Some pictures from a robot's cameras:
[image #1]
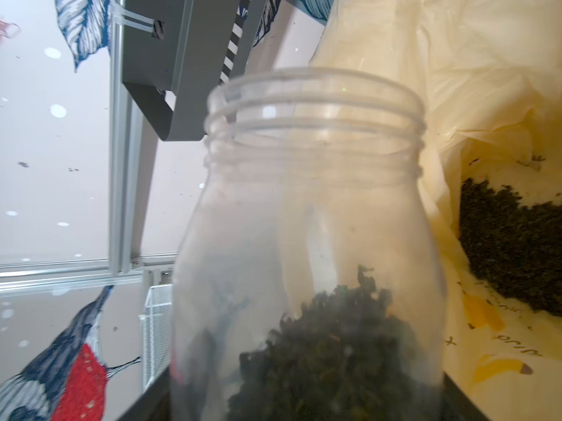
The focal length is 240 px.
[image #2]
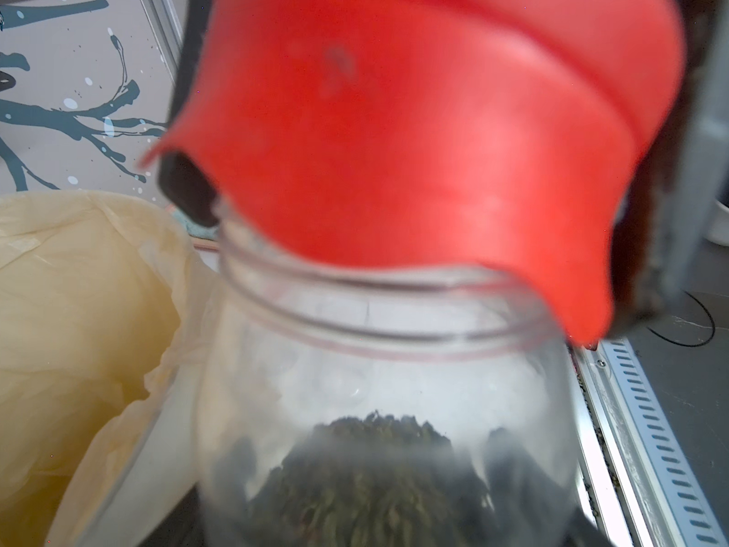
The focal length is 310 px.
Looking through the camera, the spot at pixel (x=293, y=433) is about 127 mm away.
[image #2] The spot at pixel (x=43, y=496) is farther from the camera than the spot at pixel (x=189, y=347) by 164 mm.
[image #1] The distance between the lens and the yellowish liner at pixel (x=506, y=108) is 230 mm.
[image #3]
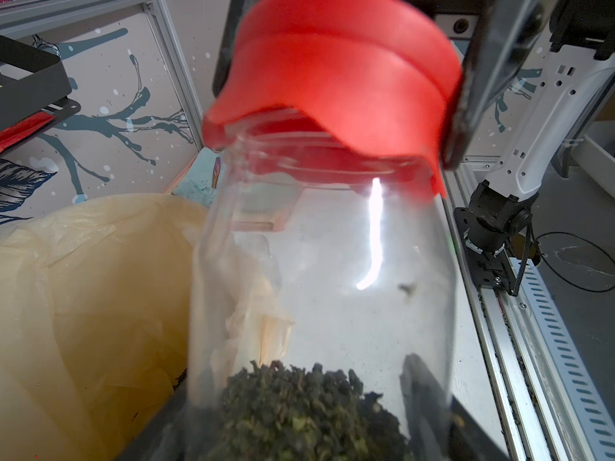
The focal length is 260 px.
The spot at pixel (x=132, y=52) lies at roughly 585 mm from the camera.
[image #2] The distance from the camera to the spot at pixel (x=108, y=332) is 265 mm.
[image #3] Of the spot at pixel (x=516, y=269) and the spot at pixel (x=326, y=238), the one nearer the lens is the spot at pixel (x=326, y=238).
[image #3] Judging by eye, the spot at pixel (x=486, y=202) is 442 mm from the camera.
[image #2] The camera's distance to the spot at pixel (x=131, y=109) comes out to 592 mm.
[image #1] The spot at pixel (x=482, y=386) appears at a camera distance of 135 mm.
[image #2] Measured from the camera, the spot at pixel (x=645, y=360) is 438 mm away.
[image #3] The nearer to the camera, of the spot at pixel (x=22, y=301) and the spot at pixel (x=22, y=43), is the spot at pixel (x=22, y=301).
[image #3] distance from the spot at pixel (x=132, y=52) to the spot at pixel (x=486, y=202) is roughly 799 mm
